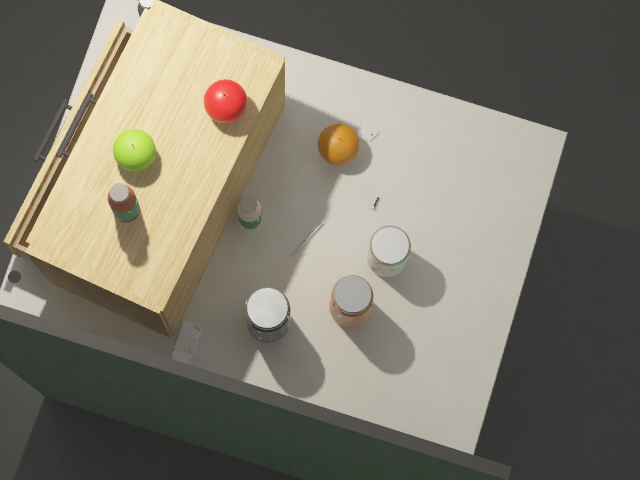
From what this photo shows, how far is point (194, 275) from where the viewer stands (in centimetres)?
279.5

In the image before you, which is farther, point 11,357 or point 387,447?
point 11,357

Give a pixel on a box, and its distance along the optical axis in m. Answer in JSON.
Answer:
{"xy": [187, 342], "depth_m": 2.808}

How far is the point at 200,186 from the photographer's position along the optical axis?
266.1cm

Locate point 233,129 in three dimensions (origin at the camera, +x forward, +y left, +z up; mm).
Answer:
(2683, 147, 187)

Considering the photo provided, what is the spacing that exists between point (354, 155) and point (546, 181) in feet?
1.198

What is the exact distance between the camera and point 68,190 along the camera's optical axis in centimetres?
265.5

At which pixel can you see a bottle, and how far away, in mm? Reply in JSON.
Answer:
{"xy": [123, 202], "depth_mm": 2546}

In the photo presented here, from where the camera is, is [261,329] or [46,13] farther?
[46,13]

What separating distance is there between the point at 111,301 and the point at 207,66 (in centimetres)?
43.9

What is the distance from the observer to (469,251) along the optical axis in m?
2.925

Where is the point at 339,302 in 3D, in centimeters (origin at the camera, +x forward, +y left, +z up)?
(275.9, -3.4, -10.9)

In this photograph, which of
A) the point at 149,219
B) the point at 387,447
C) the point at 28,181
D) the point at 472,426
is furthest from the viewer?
the point at 28,181

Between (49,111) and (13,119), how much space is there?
0.291 feet

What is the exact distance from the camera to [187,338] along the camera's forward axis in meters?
2.809

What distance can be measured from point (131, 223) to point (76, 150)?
0.534ft

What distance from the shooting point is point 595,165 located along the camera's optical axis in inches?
151.62

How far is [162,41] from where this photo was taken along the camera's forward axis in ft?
8.903

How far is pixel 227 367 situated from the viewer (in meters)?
2.871
